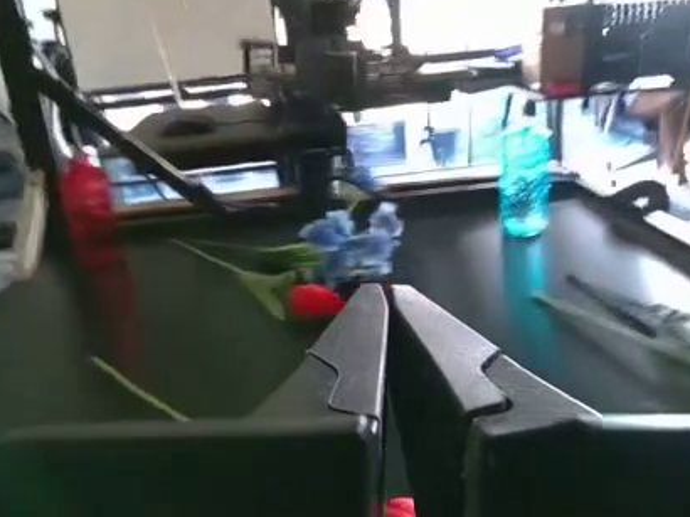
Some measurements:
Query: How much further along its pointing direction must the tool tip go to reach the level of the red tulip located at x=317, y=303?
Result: 32.1 cm
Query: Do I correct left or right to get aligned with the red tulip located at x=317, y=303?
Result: left
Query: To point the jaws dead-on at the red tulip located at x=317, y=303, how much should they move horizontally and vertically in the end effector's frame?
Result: left 3.4 cm, then down 18.4 cm
